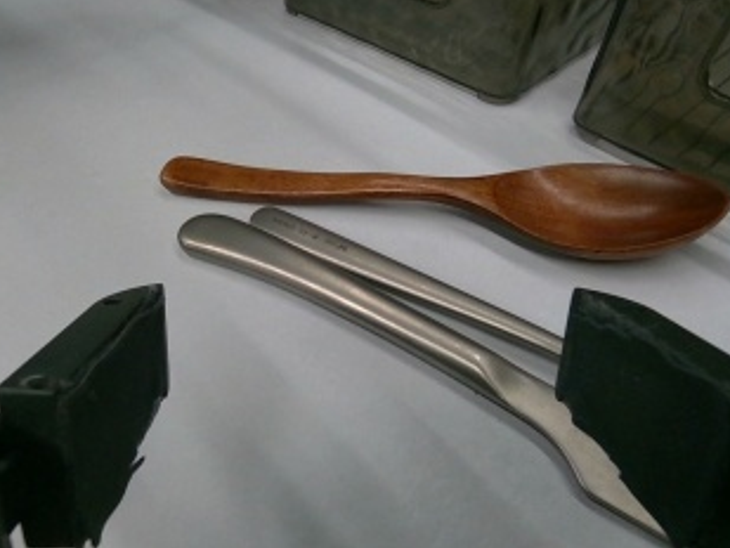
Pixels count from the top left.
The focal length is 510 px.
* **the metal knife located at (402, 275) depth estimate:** 0.158 metres.
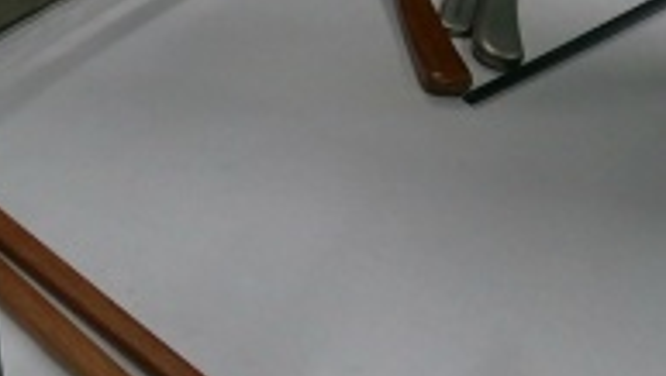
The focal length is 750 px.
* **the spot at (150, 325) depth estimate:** 0.163 metres.
